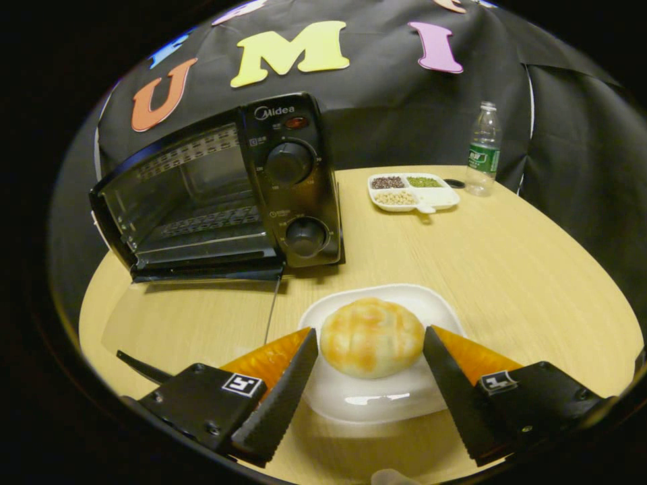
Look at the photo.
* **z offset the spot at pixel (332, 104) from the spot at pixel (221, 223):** 16.5 centimetres
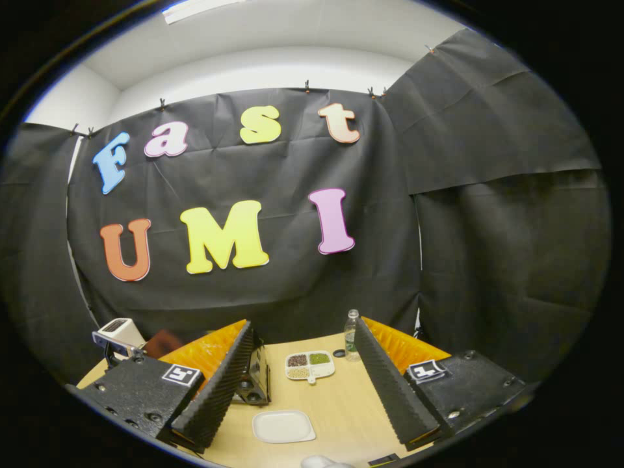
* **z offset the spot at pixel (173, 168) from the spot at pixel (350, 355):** 12.0 centimetres
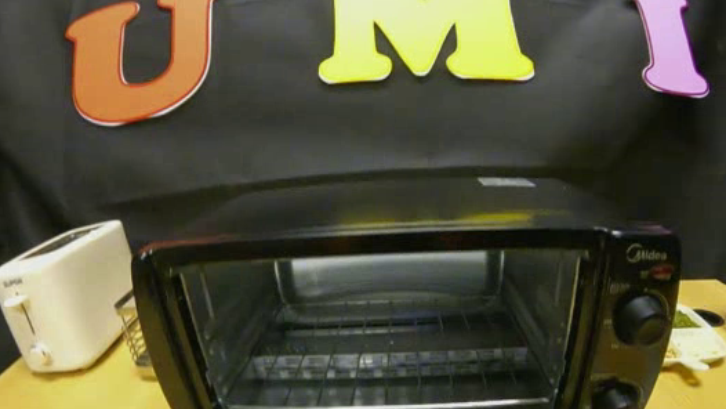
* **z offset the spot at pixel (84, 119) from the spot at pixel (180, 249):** 38.4 centimetres
